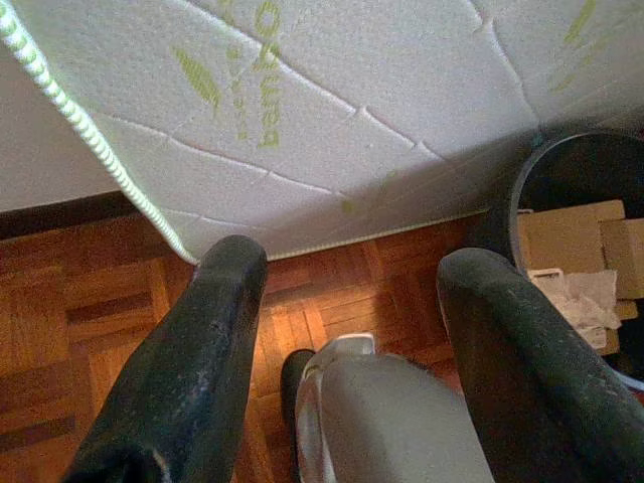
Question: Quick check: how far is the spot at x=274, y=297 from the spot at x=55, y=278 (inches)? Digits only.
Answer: 13.2

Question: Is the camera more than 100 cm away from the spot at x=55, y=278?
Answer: No

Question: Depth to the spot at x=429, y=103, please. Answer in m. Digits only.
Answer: 0.327

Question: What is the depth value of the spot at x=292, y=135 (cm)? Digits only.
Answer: 31.5

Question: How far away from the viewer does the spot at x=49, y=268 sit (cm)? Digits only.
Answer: 62.8

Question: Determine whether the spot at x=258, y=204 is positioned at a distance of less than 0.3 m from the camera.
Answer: No

